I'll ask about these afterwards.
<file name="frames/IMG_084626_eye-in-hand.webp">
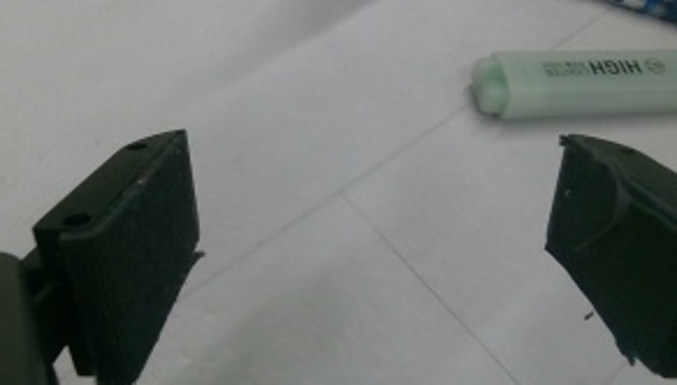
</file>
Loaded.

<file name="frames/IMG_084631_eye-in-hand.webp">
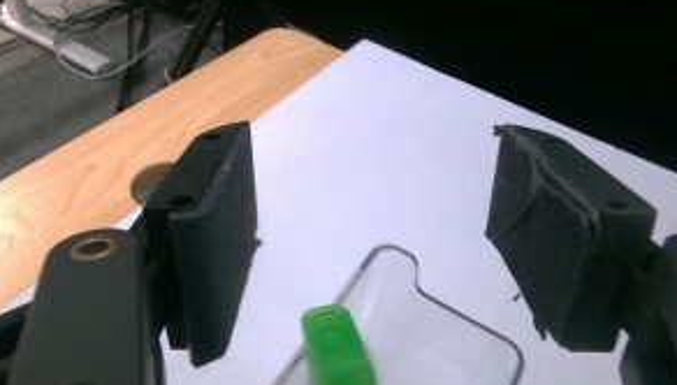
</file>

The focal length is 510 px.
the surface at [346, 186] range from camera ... 0.342 m
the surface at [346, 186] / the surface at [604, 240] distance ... 0.266 m
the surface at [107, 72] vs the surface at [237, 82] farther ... the surface at [107, 72]
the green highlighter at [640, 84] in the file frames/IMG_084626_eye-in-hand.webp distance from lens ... 0.176 m
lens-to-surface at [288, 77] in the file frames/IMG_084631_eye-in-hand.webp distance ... 0.469 m
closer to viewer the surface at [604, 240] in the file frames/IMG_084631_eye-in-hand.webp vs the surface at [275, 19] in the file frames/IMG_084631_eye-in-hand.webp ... the surface at [604, 240] in the file frames/IMG_084631_eye-in-hand.webp
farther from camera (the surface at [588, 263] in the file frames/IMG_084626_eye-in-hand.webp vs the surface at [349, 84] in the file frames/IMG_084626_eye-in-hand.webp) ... the surface at [349, 84] in the file frames/IMG_084626_eye-in-hand.webp
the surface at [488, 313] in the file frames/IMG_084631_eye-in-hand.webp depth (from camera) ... 0.283 m
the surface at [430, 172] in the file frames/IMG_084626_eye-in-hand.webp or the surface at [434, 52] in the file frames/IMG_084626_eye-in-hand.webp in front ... the surface at [430, 172] in the file frames/IMG_084626_eye-in-hand.webp
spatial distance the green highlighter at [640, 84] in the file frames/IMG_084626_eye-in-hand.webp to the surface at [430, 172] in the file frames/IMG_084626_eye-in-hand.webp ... 0.082 m
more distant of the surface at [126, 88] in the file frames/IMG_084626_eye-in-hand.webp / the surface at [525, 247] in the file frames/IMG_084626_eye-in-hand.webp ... the surface at [126, 88] in the file frames/IMG_084626_eye-in-hand.webp
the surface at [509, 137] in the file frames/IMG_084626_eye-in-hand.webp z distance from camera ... 0.178 m
